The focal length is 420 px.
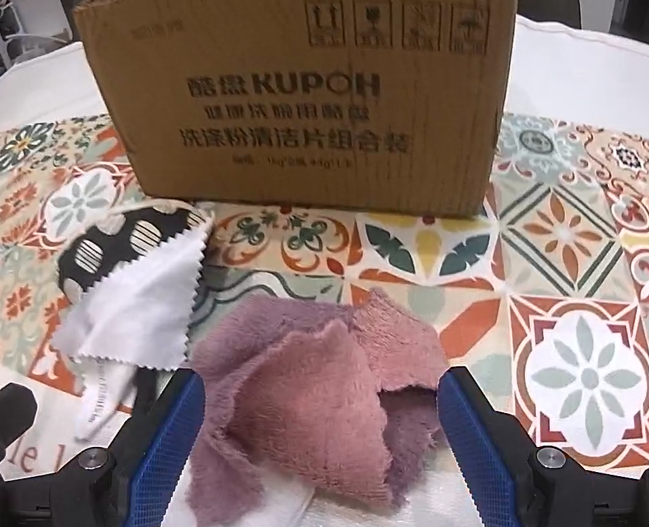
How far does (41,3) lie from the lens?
1.264 metres

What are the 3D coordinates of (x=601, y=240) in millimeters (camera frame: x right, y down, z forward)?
(181, -15, 231)

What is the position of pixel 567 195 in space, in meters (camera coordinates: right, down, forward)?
(0.172, -0.048, 0.258)

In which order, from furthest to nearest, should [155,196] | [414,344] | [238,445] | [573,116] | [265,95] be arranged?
[573,116]
[155,196]
[265,95]
[414,344]
[238,445]

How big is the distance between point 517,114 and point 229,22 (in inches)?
10.32

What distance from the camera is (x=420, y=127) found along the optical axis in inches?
7.94

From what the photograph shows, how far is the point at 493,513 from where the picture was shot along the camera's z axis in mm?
72

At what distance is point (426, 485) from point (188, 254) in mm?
159

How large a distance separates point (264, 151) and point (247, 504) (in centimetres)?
18.5

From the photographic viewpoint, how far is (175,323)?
0.675ft

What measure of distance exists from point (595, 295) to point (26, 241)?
41.5 centimetres

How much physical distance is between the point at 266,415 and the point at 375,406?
0.042m

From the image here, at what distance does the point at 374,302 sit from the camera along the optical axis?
0.189 m

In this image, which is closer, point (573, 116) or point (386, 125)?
point (386, 125)

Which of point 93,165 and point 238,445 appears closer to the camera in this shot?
point 238,445

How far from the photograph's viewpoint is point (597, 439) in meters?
0.158

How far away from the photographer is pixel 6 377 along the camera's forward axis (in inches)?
8.13

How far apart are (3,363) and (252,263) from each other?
0.613 ft

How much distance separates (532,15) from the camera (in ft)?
1.683

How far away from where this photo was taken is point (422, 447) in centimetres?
15.3

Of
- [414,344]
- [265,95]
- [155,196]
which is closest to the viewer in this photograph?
[414,344]

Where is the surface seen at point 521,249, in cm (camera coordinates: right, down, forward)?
(11.8, -0.8, 23.2)

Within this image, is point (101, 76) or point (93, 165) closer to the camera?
point (101, 76)
